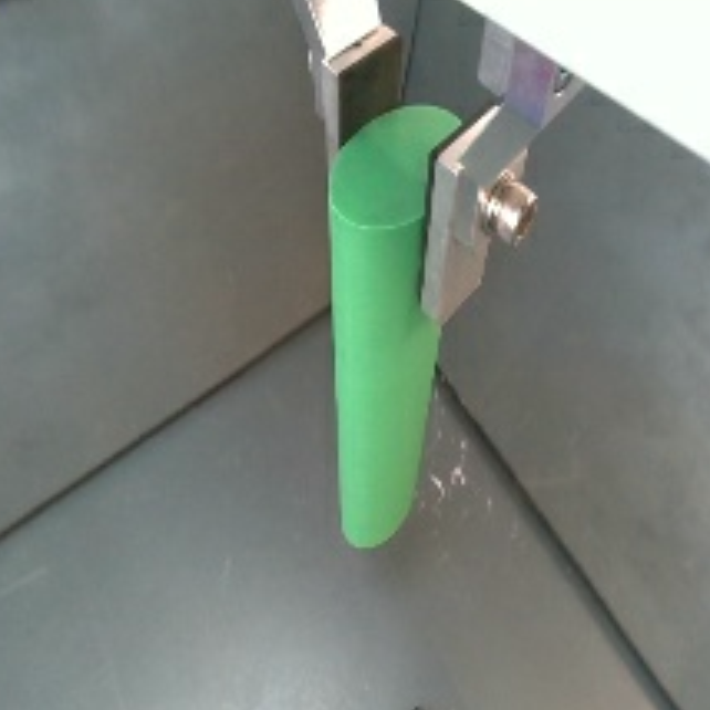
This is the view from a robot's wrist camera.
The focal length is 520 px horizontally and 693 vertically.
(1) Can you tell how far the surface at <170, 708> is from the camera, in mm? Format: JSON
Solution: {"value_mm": 292}
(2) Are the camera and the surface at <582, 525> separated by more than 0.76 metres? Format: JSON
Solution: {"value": false}
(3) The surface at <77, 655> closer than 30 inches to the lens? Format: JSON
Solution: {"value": true}
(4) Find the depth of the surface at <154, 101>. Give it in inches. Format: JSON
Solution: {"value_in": 13.1}
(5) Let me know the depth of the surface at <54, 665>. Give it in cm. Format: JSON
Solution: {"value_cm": 30.3}
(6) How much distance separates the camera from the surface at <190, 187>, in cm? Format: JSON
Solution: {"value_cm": 34.8}
